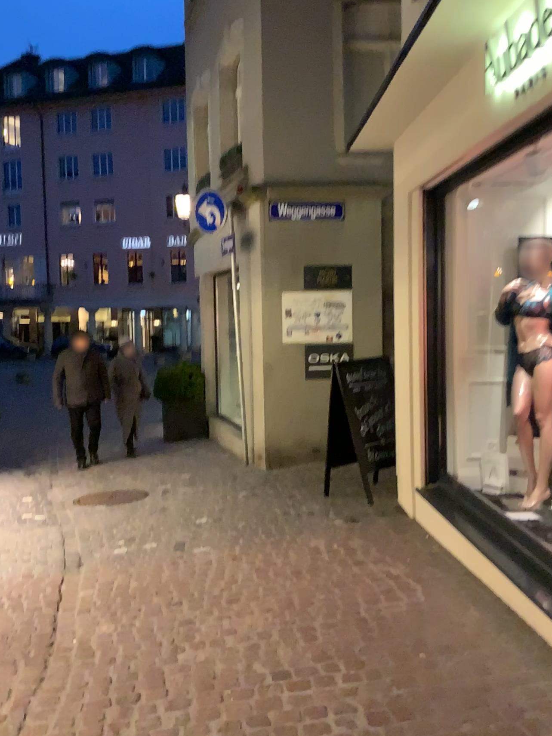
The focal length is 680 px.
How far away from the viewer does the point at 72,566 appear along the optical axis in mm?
4554

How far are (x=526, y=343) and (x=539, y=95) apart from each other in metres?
1.93

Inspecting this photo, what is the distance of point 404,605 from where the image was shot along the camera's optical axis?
358 centimetres

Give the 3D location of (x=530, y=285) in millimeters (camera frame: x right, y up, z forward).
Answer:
(1682, 544, 4522)

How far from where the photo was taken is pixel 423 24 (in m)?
3.26

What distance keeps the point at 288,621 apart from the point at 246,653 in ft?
1.29

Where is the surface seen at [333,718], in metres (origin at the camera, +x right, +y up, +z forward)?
(0.21, -1.28, 2.55)

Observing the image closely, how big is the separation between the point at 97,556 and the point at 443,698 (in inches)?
110

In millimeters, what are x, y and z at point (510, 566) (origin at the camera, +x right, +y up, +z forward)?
(1231, -1039, 3624)

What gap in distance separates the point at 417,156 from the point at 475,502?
93.1 inches

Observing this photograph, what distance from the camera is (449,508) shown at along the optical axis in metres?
4.61

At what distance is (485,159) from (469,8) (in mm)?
965

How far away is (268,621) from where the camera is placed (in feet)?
11.4

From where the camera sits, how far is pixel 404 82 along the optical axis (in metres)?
4.09

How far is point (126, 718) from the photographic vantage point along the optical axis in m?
2.64

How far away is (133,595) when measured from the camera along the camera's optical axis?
3967 mm

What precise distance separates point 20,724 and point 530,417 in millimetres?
3437

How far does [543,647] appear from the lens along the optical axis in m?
3.02
